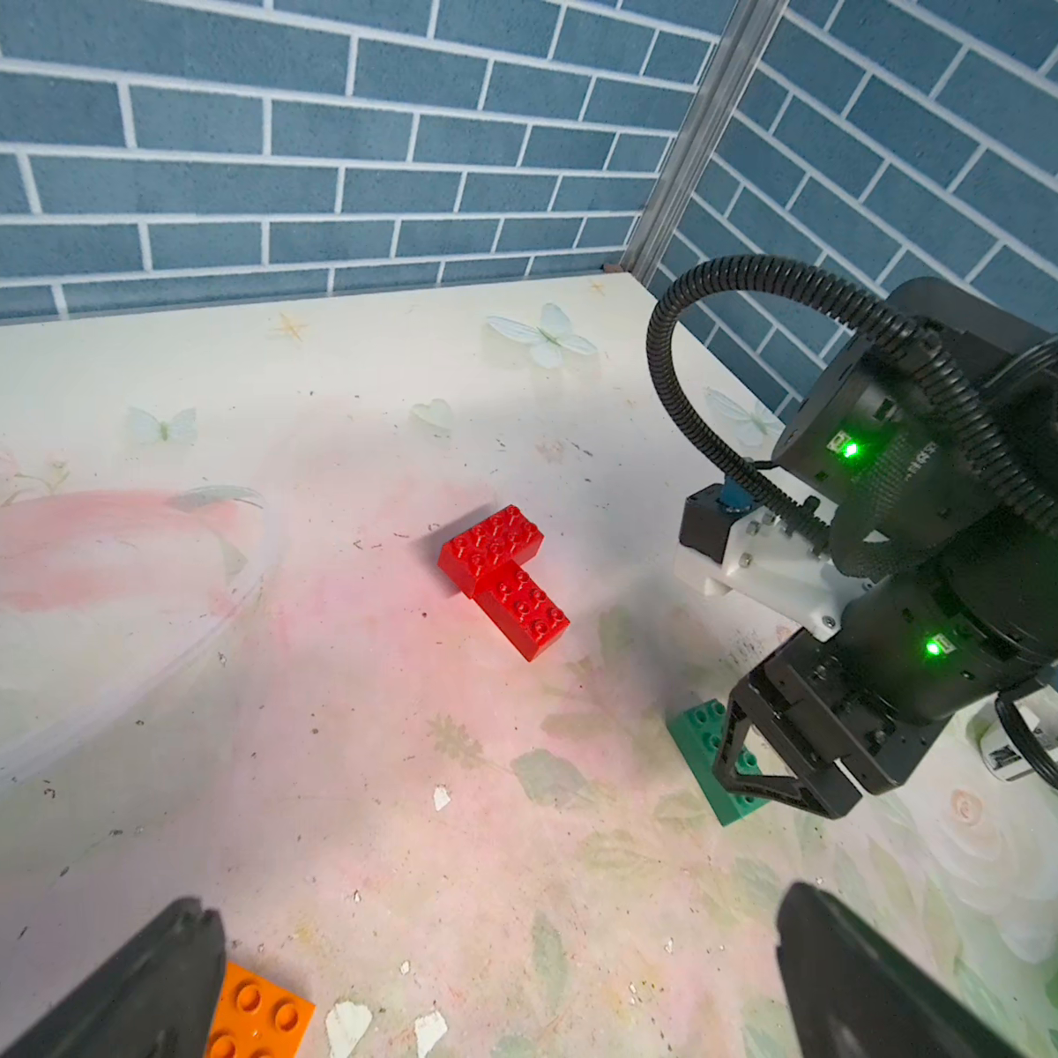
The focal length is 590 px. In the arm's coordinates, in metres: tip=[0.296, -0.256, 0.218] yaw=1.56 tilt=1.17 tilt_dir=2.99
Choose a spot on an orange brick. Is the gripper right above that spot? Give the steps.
Orange brick: pixel (258, 1011)
Spot straight below the gripper: (344, 1010)
Gap right in the picture ≈ -0.034 m
Gap up in the picture ≈ -0.002 m
Picture right, in the arm's axes = (cos(yaw), sin(yaw)) = (cos(1.56), sin(1.56)) = (0.011, 1.000)
Picture up, in the arm's axes = (-sin(yaw), cos(yaw)) = (-1.000, 0.011)
Move = gap right * picture right + gap up * picture up = -0.034 * (0.011, 1.000) + (-0.002) * (-1.000, 0.011) = (0.002, -0.034) m
New position = tip + move = (0.296, -0.256) + (0.002, -0.034) = (0.298, -0.290) m
Distance to move = sqrt(0.002^2 + (-0.034)^2) = 0.034 m
Lined up (within 0.02 m)? 0.034 >= 0.02, so no
